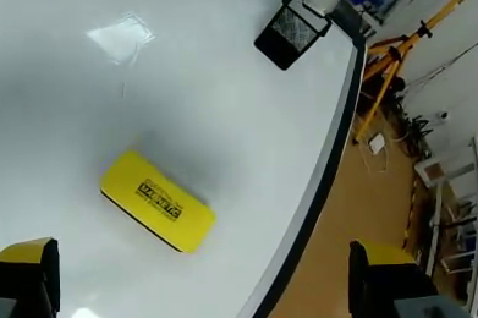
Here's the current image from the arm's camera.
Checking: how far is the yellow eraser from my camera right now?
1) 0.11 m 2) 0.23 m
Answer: 2
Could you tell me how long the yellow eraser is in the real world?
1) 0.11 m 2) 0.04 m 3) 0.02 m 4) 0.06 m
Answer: 1
